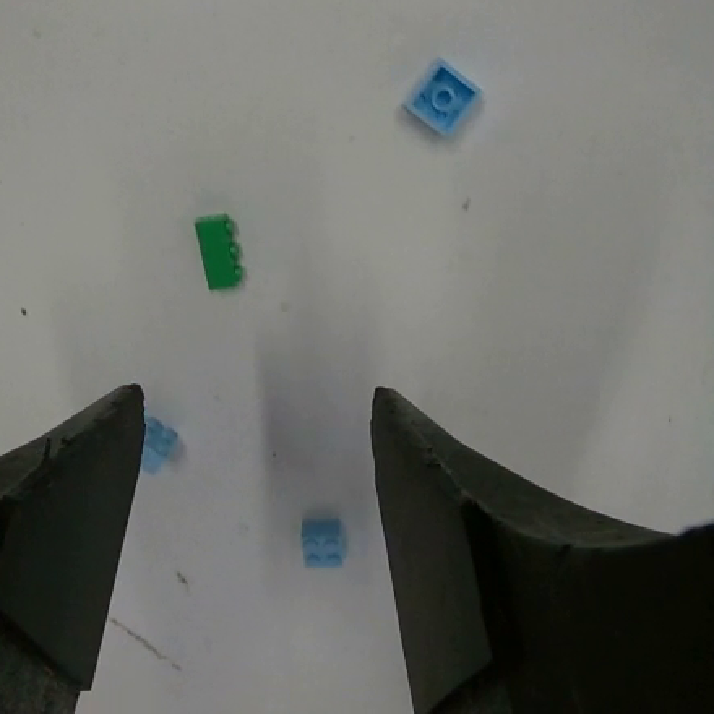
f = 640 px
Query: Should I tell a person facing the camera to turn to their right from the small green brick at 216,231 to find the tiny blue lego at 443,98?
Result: No
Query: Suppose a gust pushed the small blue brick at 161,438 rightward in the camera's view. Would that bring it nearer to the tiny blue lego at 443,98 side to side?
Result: Yes
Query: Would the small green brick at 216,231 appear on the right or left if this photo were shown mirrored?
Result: Right
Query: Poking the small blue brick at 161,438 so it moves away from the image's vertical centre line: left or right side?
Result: Right
